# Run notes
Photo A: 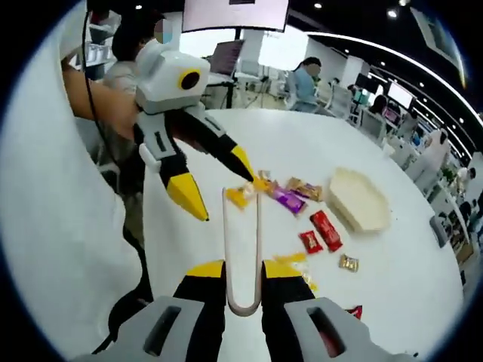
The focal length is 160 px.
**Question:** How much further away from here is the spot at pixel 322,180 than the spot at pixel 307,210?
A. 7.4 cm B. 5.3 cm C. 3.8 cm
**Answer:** A. 7.4 cm

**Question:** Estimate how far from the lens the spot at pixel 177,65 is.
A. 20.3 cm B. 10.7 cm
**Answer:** B. 10.7 cm

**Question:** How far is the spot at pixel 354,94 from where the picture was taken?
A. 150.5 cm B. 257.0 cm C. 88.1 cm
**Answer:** B. 257.0 cm

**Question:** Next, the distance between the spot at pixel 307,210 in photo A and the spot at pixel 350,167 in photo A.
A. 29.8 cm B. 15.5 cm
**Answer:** A. 29.8 cm

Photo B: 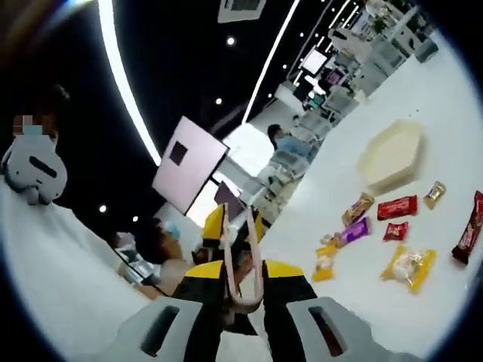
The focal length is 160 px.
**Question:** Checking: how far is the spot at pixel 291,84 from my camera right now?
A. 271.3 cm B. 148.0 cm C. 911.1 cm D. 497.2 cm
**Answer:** D. 497.2 cm

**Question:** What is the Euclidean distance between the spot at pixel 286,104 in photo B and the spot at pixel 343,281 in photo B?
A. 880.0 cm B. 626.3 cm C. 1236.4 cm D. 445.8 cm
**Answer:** B. 626.3 cm

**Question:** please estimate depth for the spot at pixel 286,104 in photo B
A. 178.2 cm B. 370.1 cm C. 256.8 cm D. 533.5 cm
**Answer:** D. 533.5 cm

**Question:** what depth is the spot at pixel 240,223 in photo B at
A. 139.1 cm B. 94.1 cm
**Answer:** B. 94.1 cm

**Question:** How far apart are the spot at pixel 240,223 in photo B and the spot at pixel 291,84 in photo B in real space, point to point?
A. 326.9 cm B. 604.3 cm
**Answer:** B. 604.3 cm

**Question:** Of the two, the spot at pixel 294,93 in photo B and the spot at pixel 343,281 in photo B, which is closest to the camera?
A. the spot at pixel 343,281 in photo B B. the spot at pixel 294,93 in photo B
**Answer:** A. the spot at pixel 343,281 in photo B

